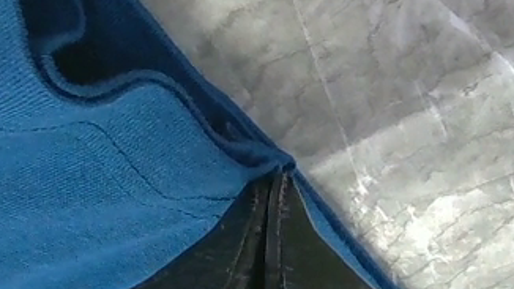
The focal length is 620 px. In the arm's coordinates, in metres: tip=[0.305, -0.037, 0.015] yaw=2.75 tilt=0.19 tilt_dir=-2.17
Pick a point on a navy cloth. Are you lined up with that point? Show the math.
Navy cloth: pixel (5, 136)
Going straight down, the gripper lands at: (271, 173)
Error right in the picture ≈ -0.055 m
Error up in the picture ≈ 0.024 m
Picture right, in the arm's axes = (cos(yaw), sin(yaw)) = (cos(2.75), sin(2.75)) = (-0.924, 0.382)
Picture up, in the arm's axes = (-sin(yaw), cos(yaw)) = (-0.382, -0.924)
Move = error right · picture right + error up · picture up = -0.055 · (-0.924, 0.382) + 0.024 · (-0.382, -0.924) = (0.042, -0.043) m
Target = tip + move = (0.305, -0.037) + (0.042, -0.043) = (0.347, -0.080) m
Distance to move = √(0.042² + (-0.043)²) = 0.060 m
Lined up (within 0.02 m)? 0.060 ≥ 0.02, so no
